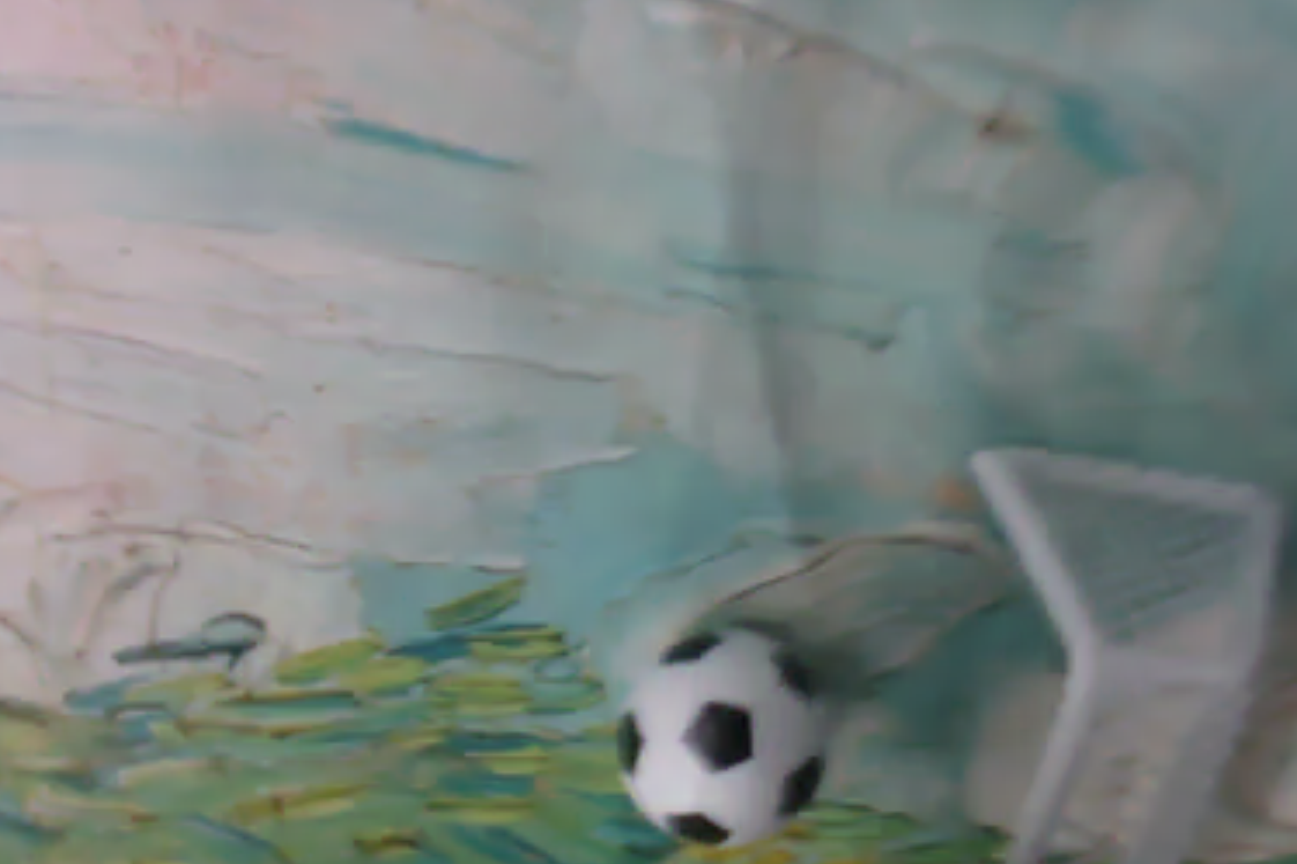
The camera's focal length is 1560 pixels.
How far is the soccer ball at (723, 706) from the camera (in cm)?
25.9
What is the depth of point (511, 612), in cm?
27.9
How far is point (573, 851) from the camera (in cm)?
28.8
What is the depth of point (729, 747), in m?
0.254
